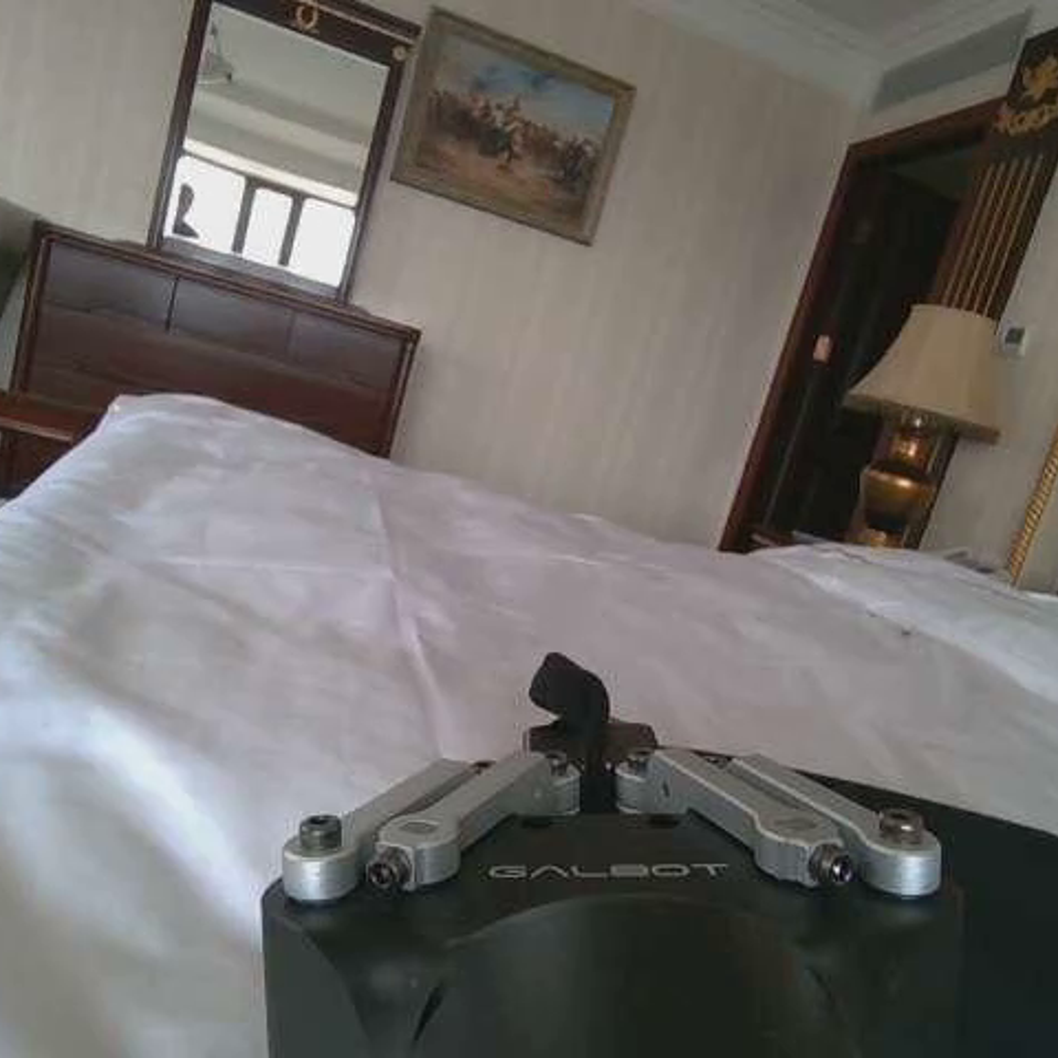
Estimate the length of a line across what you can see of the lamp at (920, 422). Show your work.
Actual size ~ 60.7 cm
Edge pixels: (918, 305), (923, 516)
Size in pixels = sqrt((923 - 918)**2 + (516 - 305)**2) = 211 px
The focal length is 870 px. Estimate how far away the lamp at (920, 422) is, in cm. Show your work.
Distance from the camera = focal length * actual size / size in pixels = 870 * 60.7 / 211 = 250.3 cm
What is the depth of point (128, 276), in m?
2.599
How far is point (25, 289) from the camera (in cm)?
278.9
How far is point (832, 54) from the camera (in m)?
3.482
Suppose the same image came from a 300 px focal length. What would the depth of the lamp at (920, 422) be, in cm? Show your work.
Distance from the camera = focal length * actual size / size in pixels = 300 * 60.7 / 211 = 86.3 cm
